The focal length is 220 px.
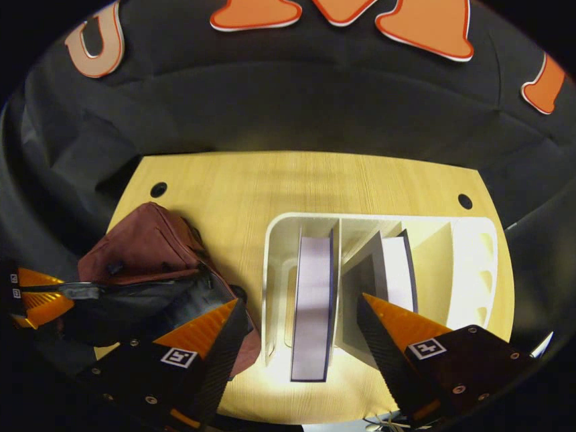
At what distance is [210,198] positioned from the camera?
497 millimetres

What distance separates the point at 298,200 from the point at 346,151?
0.20m

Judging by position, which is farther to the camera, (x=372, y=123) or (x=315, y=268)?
(x=372, y=123)

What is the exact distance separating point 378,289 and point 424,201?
0.41m

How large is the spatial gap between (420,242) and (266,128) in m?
0.40

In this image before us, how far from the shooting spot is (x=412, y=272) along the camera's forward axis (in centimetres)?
16.4

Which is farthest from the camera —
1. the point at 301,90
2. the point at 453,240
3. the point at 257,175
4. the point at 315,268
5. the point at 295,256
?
the point at 257,175

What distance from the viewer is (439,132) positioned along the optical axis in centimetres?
36.1

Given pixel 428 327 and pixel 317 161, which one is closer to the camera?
pixel 428 327

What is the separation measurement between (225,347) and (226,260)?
13.60 inches

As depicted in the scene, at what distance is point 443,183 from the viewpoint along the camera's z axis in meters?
0.49

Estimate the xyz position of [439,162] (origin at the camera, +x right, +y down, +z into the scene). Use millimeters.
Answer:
(446, -177, 503)

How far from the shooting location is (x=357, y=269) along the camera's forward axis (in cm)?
24.5

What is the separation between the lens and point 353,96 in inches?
12.22

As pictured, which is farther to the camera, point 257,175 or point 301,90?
point 257,175

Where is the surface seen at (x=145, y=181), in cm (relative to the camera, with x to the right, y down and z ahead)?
(-43.4, -11.8, 54.7)

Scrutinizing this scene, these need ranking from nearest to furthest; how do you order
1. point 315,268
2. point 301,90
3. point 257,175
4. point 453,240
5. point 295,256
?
point 315,268 → point 453,240 → point 301,90 → point 295,256 → point 257,175

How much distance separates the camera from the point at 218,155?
563mm

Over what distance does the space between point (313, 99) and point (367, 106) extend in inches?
3.98

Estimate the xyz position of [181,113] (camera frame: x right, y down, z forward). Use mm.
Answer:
(-232, -249, 375)

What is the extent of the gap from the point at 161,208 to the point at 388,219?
0.37m

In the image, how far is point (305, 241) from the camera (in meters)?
0.20

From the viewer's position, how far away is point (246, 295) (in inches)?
14.71
